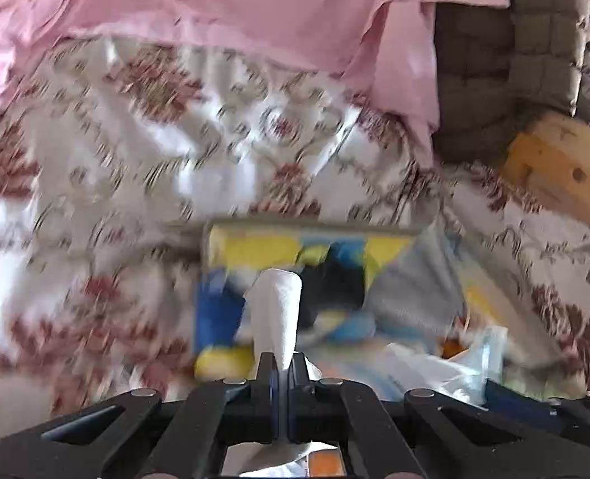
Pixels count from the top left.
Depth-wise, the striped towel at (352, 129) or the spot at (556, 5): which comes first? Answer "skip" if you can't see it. skip
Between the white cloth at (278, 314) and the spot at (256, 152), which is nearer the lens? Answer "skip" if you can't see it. The white cloth at (278, 314)
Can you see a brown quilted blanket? Yes
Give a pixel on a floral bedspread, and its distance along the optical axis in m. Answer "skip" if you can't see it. (55, 214), 0.40 m
